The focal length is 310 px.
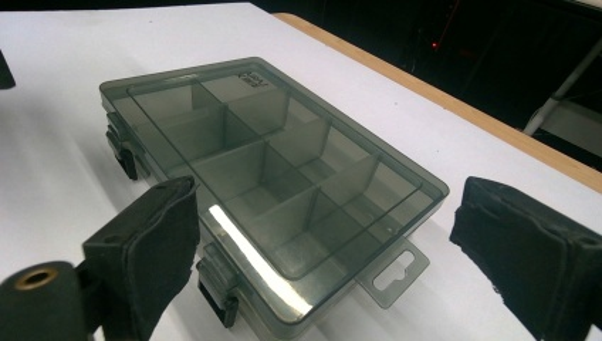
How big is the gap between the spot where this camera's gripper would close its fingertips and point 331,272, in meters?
0.041

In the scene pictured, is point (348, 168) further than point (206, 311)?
Yes

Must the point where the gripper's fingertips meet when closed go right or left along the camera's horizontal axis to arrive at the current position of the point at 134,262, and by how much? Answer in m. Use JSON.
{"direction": "left", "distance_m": 0.040}

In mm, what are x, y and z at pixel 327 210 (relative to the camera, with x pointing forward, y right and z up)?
(173, 15, -23)

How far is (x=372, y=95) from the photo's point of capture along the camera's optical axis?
1.208ft

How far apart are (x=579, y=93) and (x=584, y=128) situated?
153 mm

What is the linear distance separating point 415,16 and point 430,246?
139.9 centimetres

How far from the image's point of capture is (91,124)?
0.244 meters

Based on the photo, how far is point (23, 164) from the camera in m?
0.202

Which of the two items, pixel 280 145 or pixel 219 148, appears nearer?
pixel 280 145

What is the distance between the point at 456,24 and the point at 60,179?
78.62 inches

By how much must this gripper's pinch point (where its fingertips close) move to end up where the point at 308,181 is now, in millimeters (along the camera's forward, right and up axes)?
(67, -4, 0)

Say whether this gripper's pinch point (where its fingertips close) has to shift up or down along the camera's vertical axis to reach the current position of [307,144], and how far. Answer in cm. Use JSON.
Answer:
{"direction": "up", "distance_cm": 2.6}

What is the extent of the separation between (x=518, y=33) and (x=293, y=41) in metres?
1.441

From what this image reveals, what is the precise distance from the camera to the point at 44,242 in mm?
166

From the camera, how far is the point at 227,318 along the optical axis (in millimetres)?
140

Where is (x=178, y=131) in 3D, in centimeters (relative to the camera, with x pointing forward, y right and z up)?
(20.5, -8.1, 2.6)

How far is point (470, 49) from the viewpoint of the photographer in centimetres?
171.8

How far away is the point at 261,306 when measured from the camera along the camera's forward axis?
0.118 meters

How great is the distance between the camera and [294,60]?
0.407 meters

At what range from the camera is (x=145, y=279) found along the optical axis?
6.2 centimetres

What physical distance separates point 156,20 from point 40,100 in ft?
0.748

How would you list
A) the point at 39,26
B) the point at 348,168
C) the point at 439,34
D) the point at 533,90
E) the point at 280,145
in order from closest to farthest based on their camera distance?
the point at 348,168 → the point at 280,145 → the point at 39,26 → the point at 533,90 → the point at 439,34

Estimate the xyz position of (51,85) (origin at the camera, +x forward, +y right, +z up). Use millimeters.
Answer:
(271, -220, 75)

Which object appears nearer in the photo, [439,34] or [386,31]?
[386,31]

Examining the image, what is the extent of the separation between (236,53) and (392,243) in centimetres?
33.1

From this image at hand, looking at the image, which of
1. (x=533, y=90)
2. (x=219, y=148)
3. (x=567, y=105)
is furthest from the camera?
(x=533, y=90)
